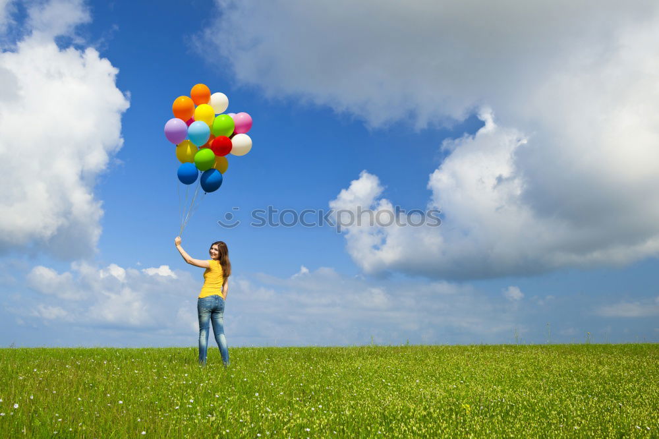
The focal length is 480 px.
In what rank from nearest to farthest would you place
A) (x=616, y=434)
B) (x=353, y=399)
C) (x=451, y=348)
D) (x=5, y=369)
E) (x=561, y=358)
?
(x=616, y=434), (x=353, y=399), (x=5, y=369), (x=561, y=358), (x=451, y=348)

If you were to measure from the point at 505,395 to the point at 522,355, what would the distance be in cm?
684

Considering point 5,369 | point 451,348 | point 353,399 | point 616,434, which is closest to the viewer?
point 616,434

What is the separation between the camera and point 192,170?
13.8 metres

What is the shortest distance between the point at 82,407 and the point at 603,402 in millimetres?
10221

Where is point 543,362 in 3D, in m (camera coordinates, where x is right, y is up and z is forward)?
(6.77, -4.51, 15.08)

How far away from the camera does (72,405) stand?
8.40 m

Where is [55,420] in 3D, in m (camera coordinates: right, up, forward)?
(-4.36, -3.20, 7.57)

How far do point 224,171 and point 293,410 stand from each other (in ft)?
26.6

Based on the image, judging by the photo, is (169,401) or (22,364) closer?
(169,401)

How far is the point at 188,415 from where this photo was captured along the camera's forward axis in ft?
26.9

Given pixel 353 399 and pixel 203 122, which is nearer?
pixel 353 399

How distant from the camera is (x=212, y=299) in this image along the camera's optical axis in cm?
1257

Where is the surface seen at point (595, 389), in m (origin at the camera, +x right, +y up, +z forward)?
(6.30, -4.02, 11.29)

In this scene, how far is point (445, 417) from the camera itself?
848 centimetres

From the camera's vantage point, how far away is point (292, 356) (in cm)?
1583

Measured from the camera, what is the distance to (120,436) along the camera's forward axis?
7.07 m

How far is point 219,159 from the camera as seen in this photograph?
1428 cm

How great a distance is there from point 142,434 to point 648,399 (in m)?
10.2

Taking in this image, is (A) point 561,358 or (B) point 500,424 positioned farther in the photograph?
(A) point 561,358

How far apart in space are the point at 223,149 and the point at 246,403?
7417 millimetres

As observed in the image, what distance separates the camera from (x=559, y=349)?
61.8ft

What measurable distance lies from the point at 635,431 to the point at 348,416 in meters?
4.91
